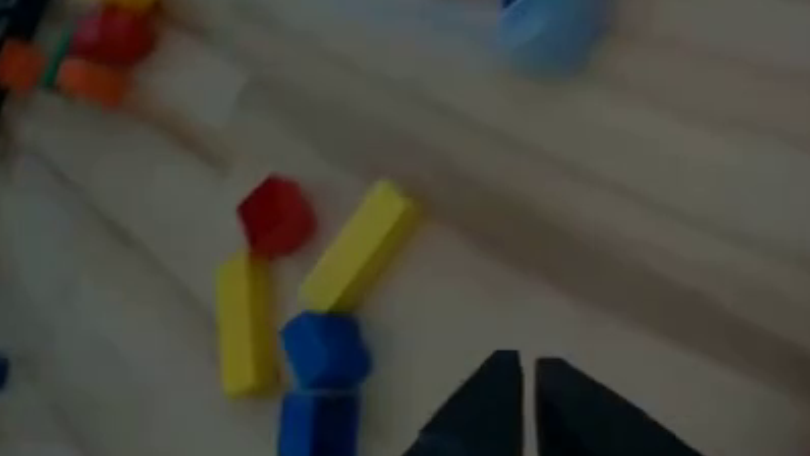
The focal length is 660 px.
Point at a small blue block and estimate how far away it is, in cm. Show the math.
Position in the image: (322, 414)
Edge pixels: (279, 427), (357, 427)
Apparent size = 357 − 279 = 78 px
Physical size ≈ 3.5 cm
Distance = focal length × physical size ÷ apparent size = 660 × 3.5 ÷ 78 = 29.6 cm
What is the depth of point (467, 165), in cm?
31.1
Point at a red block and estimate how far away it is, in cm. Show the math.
Position in the image: (275, 212)
Edge pixels: (260, 185), (292, 250)
Apparent size = √((292 − 260)² + (250 − 185)²) = 72 px
Physical size ≈ 3.8 cm
Distance = focal length × physical size ÷ apparent size = 660 × 3.8 ÷ 72 = 34.8 cm
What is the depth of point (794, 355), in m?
0.226
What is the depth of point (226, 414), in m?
0.365
